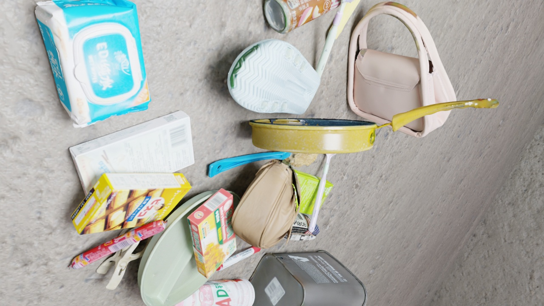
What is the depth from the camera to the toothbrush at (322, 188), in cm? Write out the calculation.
Opposite edges: (330, 153), (309, 233)
True size across the line of sight ≈ 17.8 cm
Apparent size = √((330 - 309)² + (233 - 153)²) = 83 px
Focal length ≈ 390 px
Depth = focal length · true size / apparent size = 390 · 17.8 / 83 = 83.6 cm
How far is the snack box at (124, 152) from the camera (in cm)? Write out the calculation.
Opposite edges: (77, 174), (191, 135)
True size across the line of sight ≈ 16.4 cm
Apparent size = √((191 - 77)² + (174 - 135)²) = 120 px
Depth = focal length · true size / apparent size = 390 · 16.4 / 120 = 53.3 cm
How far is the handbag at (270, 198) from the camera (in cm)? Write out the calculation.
Opposite edges: (290, 165), (247, 243)
True size across the line of sight ≈ 15.8 cm
Apparent size = √((290 - 247)² + (243 - 165)²) = 89 px
Depth = focal length · true size / apparent size = 390 · 15.8 / 89 = 69.2 cm
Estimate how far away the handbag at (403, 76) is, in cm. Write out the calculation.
Opposite edges: (401, 4), (402, 132)
True size across the line of sight ≈ 23.3 cm
Apparent size = √((402 - 401)² + (132 - 4)²) = 128 px
Depth = focal length · true size / apparent size = 390 · 23.3 / 128 = 71.0 cm
